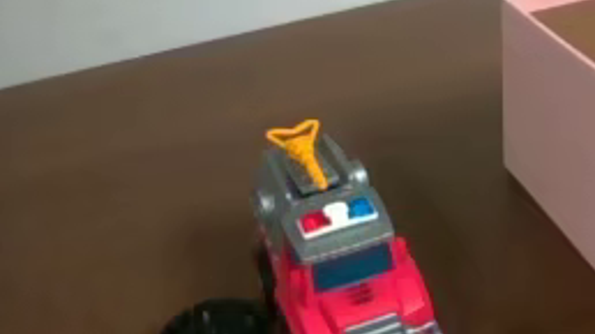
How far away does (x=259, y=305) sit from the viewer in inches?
12.94

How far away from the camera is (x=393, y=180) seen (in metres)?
0.425

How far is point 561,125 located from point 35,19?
426mm

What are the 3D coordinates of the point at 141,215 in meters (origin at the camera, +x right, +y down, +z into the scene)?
(-0.090, 0.027, 0.434)

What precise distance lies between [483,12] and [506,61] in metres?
0.227

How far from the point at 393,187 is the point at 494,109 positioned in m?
0.099

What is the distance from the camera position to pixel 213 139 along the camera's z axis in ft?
1.611

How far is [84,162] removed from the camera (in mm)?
491

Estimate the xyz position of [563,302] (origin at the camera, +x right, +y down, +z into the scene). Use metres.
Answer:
(0.116, 0.059, 0.332)

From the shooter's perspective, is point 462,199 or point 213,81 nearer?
point 462,199

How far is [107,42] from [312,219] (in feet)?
1.250

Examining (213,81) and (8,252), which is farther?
(213,81)

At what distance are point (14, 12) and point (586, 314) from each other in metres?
0.471

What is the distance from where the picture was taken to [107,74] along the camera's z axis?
60.0 centimetres

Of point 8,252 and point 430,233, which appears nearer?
point 430,233

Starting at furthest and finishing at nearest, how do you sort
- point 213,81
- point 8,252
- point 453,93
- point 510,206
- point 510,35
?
point 213,81 → point 453,93 → point 8,252 → point 510,206 → point 510,35

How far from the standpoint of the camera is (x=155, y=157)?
0.482 metres

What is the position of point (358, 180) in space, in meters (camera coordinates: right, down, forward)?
(0.025, 0.005, 0.308)

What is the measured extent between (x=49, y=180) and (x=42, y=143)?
0.050m

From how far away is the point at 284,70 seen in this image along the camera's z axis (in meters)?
0.559

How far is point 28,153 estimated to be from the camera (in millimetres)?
514

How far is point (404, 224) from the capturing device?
0.391m

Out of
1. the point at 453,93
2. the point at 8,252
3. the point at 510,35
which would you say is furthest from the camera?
the point at 453,93
